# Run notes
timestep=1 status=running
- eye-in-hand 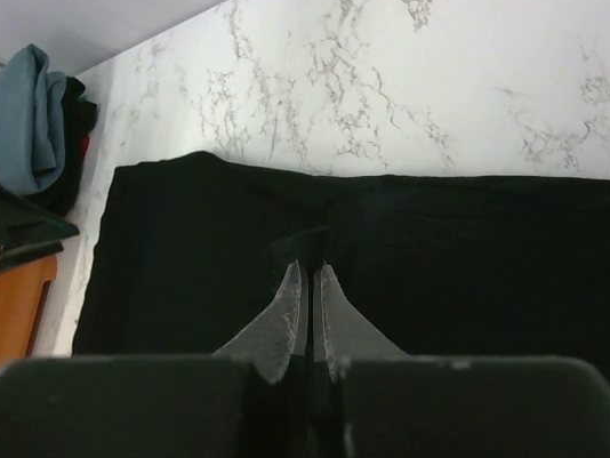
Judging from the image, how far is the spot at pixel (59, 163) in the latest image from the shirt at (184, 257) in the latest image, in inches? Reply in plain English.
Estimated: 12.1in.
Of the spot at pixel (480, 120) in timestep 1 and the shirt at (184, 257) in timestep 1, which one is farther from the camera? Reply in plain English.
Farther: the shirt at (184, 257) in timestep 1
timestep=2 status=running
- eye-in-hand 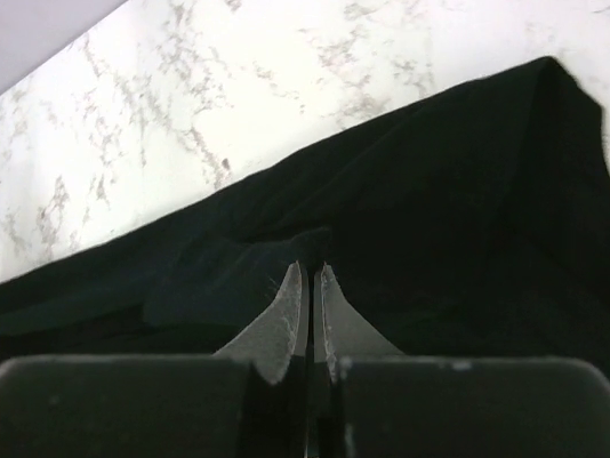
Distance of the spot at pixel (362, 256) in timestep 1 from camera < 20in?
Yes
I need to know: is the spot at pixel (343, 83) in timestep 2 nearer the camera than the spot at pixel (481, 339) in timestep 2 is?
No
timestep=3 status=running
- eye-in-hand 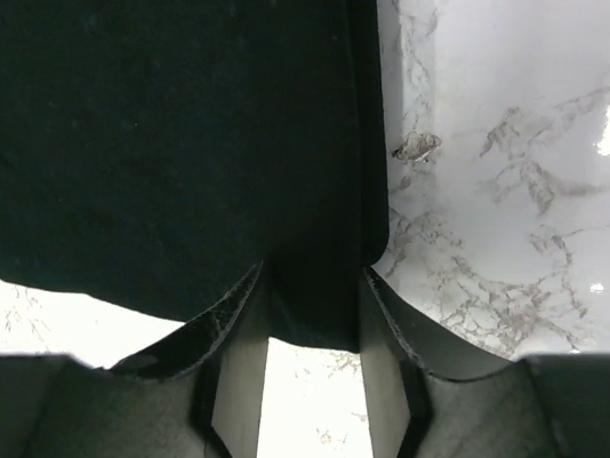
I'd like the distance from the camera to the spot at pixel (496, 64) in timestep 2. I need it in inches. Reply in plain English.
Close to 12.7in.
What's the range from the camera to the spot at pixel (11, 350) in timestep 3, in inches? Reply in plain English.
Around 13.2in.
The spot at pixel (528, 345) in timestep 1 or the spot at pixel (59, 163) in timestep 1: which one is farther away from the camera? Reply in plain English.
The spot at pixel (59, 163) in timestep 1 is deeper.
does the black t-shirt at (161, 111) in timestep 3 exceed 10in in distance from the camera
No
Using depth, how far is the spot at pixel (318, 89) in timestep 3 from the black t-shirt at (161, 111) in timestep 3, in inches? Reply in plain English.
Estimated: 2.4in.
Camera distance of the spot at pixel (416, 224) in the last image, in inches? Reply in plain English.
Depth: 5.3in.
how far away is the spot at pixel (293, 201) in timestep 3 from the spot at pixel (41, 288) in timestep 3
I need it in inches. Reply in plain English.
Approximately 7.0in.
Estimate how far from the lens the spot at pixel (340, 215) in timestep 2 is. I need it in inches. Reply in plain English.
It's 13.6in away.
